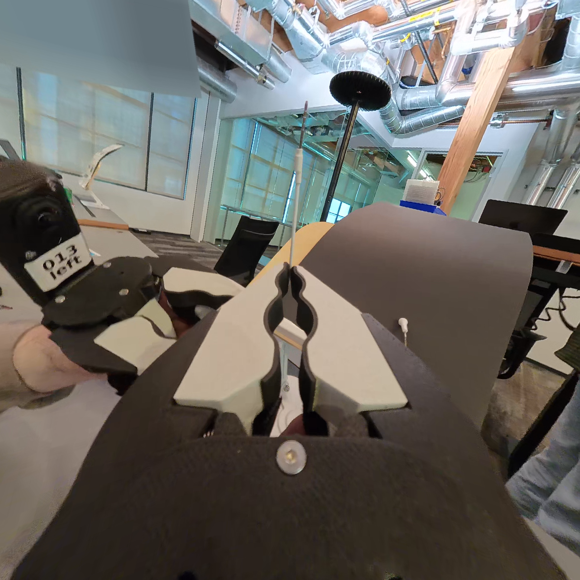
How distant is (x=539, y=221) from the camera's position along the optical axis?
121.6 cm

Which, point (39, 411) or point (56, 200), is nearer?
point (56, 200)

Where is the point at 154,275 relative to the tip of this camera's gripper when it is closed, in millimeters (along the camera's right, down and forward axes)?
(-109, 3, 43)

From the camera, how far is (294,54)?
3395mm

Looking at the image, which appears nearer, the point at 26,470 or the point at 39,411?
the point at 26,470

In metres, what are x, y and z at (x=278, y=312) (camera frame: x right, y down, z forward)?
(-0.005, 0.010, 0.104)

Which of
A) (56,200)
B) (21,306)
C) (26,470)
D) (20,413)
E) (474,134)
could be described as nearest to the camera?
(56,200)

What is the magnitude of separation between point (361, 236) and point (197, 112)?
18.700 ft

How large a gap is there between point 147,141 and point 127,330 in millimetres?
5545

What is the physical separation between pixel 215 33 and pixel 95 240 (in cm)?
311.4

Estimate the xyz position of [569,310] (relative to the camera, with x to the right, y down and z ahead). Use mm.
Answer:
(3361, 252, 2925)

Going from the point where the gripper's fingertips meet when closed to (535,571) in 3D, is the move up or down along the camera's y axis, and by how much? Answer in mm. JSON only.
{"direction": "down", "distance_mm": 60}

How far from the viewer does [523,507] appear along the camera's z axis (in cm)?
72.1

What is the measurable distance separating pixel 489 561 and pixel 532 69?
3898 millimetres

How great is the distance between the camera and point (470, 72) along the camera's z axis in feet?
8.39

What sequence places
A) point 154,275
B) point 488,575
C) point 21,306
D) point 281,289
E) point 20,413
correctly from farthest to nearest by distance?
point 21,306, point 20,413, point 154,275, point 281,289, point 488,575

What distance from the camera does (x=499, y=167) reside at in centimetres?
297.8

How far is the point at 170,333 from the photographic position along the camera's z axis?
19.3 cm

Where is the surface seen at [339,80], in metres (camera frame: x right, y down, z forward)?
(0.311, -1.326, 1.543)

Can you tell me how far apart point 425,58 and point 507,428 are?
143.88 inches

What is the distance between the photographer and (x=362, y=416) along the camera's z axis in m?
0.06

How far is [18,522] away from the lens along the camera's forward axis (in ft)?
0.72

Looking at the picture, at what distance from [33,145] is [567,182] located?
704.3 centimetres

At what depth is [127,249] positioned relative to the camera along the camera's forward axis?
4.089 feet

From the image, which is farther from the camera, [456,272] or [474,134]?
[474,134]

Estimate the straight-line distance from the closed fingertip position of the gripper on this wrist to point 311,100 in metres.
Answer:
3.97

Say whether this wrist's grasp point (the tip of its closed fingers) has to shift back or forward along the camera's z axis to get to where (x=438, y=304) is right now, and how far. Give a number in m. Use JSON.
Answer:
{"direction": "forward", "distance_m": 0.165}
